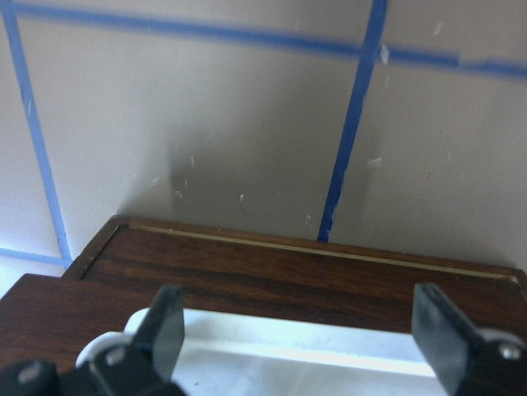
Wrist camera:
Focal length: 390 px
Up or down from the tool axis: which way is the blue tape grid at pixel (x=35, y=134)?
The gripper should go up.

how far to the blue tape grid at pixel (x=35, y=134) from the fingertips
It's 27.4cm.

